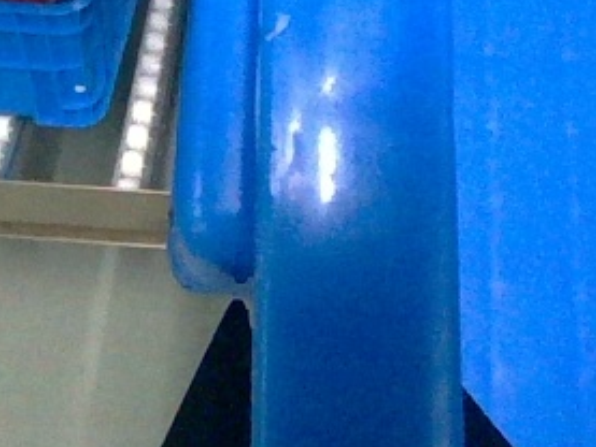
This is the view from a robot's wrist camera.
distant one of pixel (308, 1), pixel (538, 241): pixel (538, 241)
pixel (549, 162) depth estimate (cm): 23.5
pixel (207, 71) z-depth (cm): 7.4
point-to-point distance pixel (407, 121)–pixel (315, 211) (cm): 1.0
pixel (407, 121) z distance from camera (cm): 6.8
